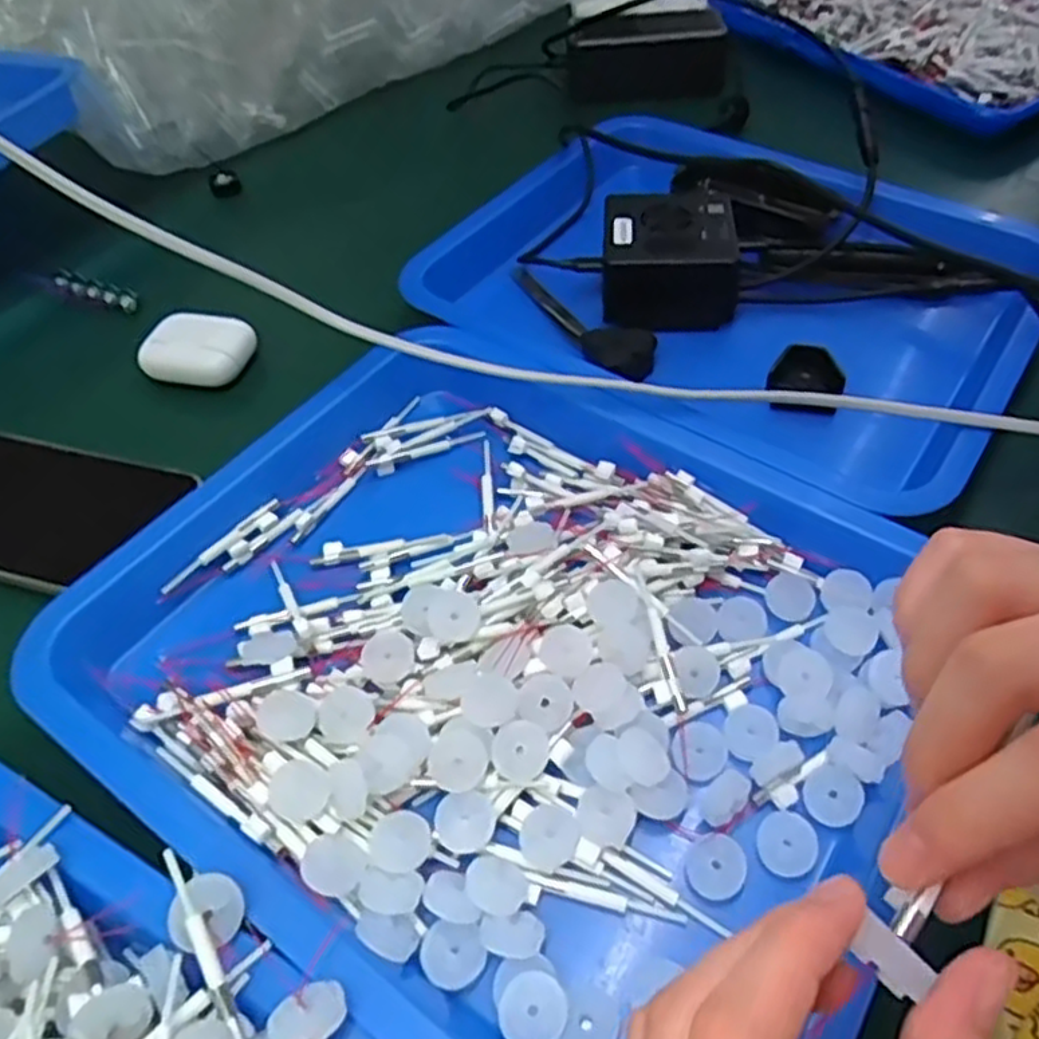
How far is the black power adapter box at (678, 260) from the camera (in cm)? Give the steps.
Edges: (670, 193), (670, 331)
True span ≈ 8.4 cm
Span in the image = 331 - 193 = 138 px
Focal length ≈ 830 px
Distance = focal length * true span / span in the image = 830 * 8.4 / 138 = 50.5 cm
